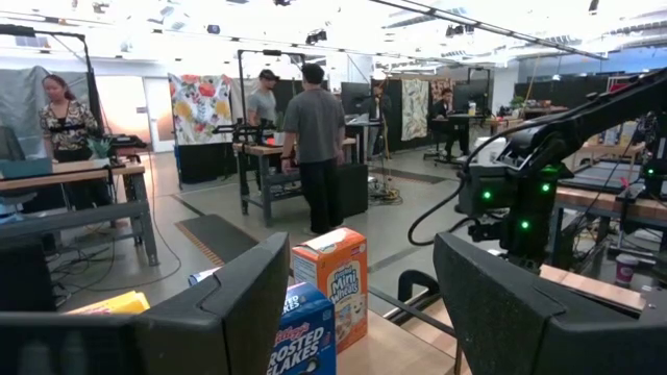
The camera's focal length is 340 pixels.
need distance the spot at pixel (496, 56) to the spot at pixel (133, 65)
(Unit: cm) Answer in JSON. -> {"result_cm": 549.3}
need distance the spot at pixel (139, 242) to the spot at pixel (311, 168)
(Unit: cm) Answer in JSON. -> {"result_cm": 170.9}
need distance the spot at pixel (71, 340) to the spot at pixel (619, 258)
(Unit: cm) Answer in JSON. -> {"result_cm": 277.8}
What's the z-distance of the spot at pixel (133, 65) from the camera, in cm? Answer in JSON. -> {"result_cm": 464.7}
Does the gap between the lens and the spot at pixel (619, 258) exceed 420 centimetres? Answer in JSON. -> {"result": false}
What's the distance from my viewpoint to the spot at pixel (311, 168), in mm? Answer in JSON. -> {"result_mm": 2906}
